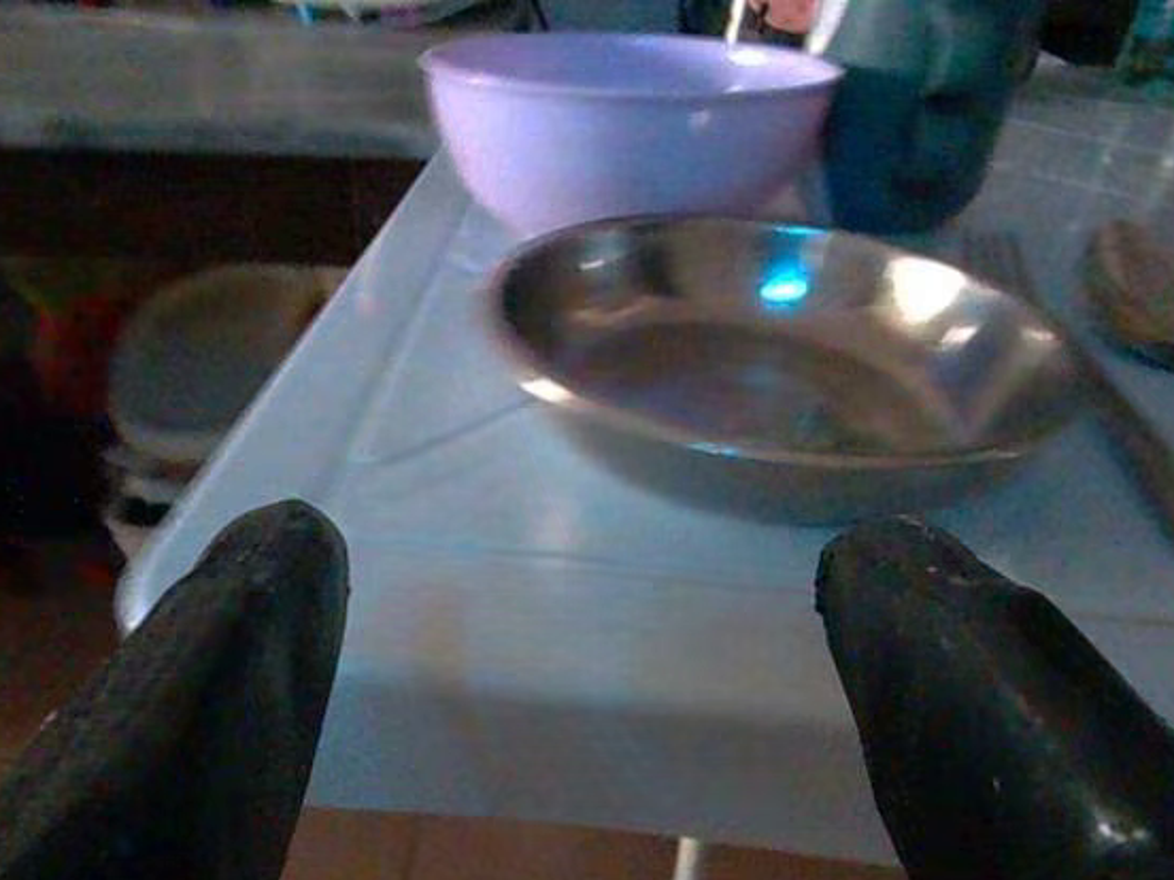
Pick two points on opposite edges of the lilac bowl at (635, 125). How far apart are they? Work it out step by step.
True span ≈ 12.4 cm
Edge pixels: (441, 143), (827, 108)
Span in pixels = sqrt((827 - 441)^2 + (143 - 108)^2) = 388 px
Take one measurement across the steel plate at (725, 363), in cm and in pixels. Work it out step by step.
True span ≈ 12.1 cm
Edge pixels: (499, 334), (1073, 410)
Span in pixels = sqrt((1073 - 499)^2 + (410 - 334)^2) = 579 px
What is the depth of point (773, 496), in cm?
15.9
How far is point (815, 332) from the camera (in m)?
0.244
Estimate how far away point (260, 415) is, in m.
0.217
